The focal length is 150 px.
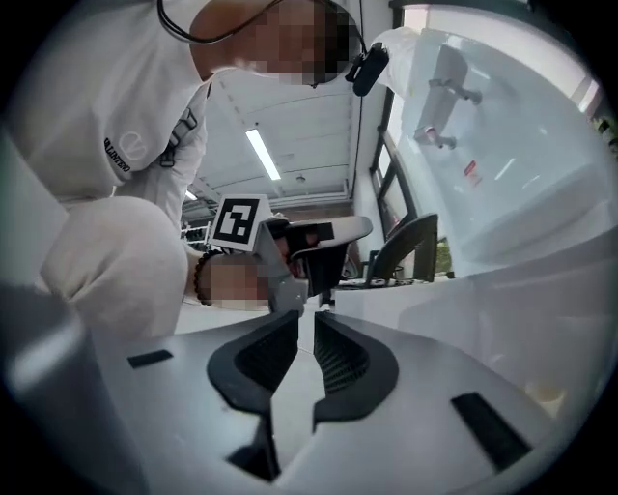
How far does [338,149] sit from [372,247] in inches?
76.48

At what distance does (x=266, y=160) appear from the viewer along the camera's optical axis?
2302 millimetres

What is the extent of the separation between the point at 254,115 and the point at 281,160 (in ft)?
3.458

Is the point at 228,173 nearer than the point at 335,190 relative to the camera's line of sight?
Yes

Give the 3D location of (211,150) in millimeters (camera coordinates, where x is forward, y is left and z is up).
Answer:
(2318, 1970, 1872)

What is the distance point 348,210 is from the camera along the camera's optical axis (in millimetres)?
3572

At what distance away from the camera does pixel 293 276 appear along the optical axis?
150mm

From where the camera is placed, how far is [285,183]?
3.441m

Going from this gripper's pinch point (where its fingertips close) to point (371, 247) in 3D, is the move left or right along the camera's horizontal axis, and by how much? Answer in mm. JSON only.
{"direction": "right", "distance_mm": 987}

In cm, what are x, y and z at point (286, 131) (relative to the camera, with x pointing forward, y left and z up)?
(210.9, 39.5, 191.2)

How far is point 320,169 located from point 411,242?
3077 mm

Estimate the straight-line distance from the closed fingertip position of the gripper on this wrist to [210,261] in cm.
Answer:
13.8

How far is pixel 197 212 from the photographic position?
4083mm

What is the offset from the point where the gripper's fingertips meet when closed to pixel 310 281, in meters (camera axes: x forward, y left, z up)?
(0.080, -0.008, 0.002)

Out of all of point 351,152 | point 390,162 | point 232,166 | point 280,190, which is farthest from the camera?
point 280,190

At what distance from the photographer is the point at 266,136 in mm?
2184

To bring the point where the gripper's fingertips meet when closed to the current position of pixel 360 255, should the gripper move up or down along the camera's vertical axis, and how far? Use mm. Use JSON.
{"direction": "down", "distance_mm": 231}

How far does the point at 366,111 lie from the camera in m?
1.513

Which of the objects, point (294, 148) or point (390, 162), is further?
point (294, 148)

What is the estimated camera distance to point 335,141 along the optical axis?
2320 millimetres

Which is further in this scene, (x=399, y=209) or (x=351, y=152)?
(x=351, y=152)

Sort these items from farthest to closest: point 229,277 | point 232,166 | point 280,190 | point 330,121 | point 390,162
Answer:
point 280,190 > point 232,166 > point 330,121 > point 390,162 > point 229,277

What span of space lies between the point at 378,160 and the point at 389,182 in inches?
26.73

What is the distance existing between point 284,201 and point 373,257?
3201 mm

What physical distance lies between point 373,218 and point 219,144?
316.6 centimetres

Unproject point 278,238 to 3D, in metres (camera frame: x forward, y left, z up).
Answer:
(0.155, 0.033, 0.005)

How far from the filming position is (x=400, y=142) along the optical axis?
54.22 inches
